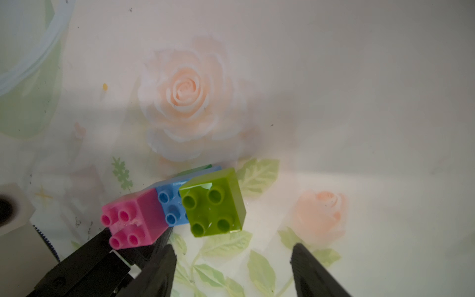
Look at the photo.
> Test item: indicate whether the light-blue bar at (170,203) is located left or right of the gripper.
Left.
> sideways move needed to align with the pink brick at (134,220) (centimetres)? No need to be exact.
7 cm to the left.
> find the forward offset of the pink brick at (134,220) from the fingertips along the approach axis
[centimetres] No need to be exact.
2 cm.
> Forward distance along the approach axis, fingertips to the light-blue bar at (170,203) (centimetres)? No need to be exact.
3 cm.
